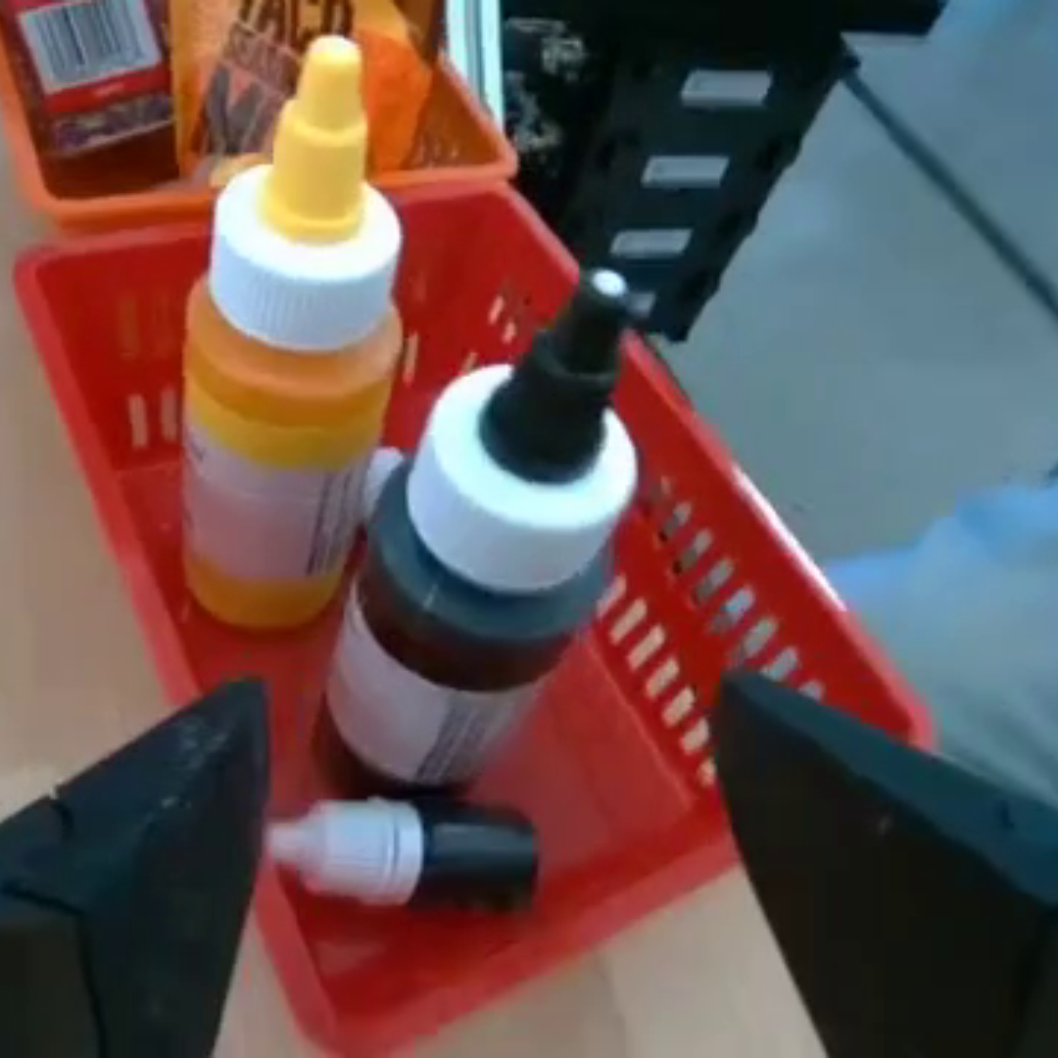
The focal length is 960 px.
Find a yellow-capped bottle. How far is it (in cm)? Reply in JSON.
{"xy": [283, 368], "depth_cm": 14.1}
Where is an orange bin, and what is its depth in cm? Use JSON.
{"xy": [221, 104], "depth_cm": 22.8}
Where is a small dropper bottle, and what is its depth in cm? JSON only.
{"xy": [407, 853], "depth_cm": 15.9}
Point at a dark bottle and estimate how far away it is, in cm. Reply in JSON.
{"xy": [480, 574], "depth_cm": 12.2}
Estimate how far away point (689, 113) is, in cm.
43.6
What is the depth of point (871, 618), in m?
0.56
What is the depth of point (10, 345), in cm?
24.1
